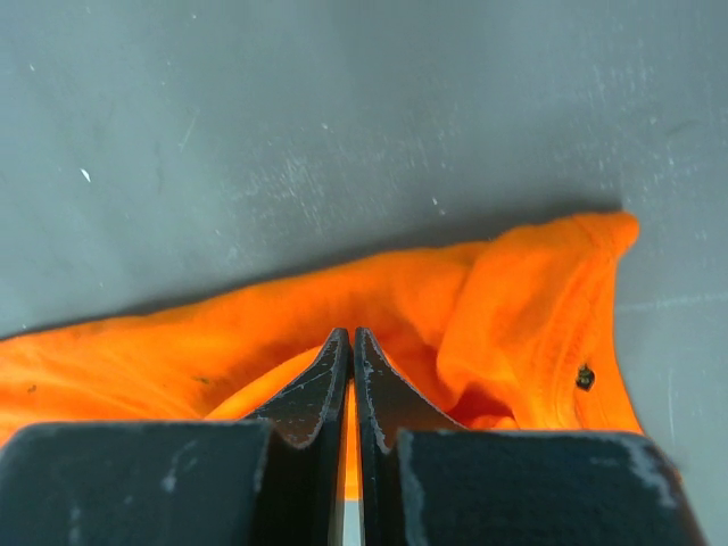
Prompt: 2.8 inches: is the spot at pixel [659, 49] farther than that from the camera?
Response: Yes

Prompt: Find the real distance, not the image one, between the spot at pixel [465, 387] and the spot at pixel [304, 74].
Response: 5.4 inches

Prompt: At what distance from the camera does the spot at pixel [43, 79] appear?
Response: 8.2 inches

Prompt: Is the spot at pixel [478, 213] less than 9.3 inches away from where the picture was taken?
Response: Yes

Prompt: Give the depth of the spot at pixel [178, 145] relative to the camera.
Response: 8.0 inches

